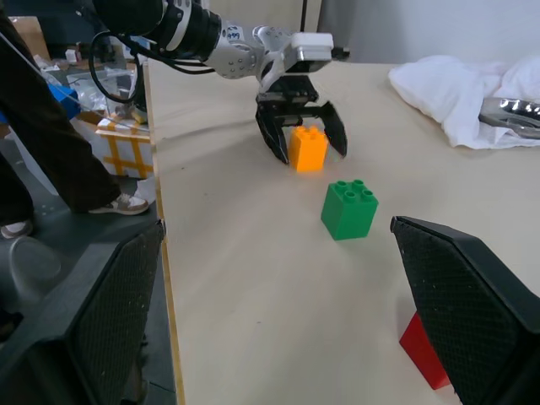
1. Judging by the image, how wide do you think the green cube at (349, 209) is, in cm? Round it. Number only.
4
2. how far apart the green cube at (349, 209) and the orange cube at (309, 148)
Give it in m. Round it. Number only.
0.11
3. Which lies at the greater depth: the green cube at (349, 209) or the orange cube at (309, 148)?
orange cube
